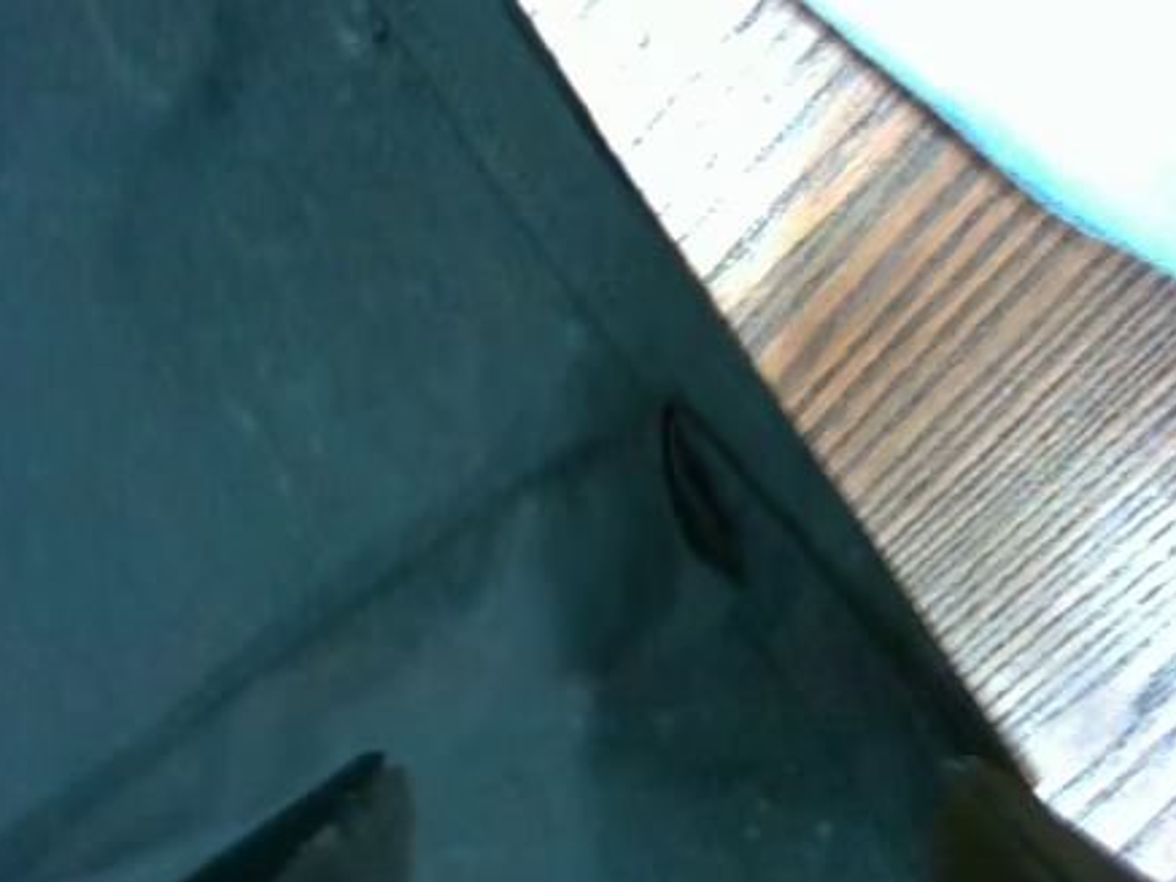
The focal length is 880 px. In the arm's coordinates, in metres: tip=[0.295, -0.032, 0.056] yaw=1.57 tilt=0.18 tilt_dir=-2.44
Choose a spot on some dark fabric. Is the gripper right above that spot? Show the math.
Dark fabric: pixel (271, 333)
Where the gripper would land: (711, 576)
Gap right in the picture ~ -0.080 m
Gap up in the picture ~ 0.041 m
Picture right, in the arm's axes = (cos(yaw), sin(yaw)) = (cos(1.57), sin(1.57)) = (0.001, 1.000)
Picture up, in the arm's axes = (-sin(yaw), cos(yaw)) = (-1.000, 0.001)
Move = gap right * picture right + gap up * picture up = -0.080 * (0.001, 1.000) + 0.041 * (-1.000, 0.001) = (-0.041, -0.080) m
Goal = tip + move = (0.295, -0.032) + (-0.041, -0.080) = (0.254, -0.112) m
Distance to move = sqrt((-0.041)**2 + (-0.080)**2) = 0.090 m
Lined up (within 0.02 m)? 0.090 >= 0.02, so no
